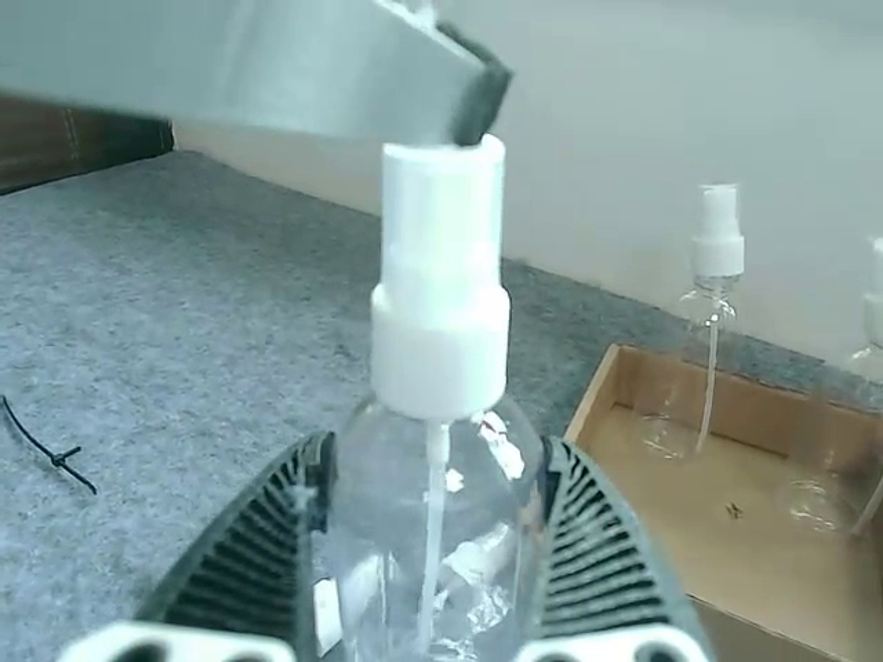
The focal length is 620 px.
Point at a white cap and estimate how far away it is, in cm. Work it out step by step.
Position in the image: (439, 299)
Opposite edges: (440, 148), (440, 421)
Apparent size = 421 − 148 = 273 px
Physical size ≈ 4.4 cm
Depth = focal length × physical size ÷ apparent size = 620 × 4.4 ÷ 273 = 10.0 cm
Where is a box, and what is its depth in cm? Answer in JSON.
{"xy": [780, 592], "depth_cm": 27.3}
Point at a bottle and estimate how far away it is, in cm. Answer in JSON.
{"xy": [672, 396], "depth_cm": 35.5}
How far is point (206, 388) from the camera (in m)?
0.371
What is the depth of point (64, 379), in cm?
37.0
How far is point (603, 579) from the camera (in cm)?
8.7
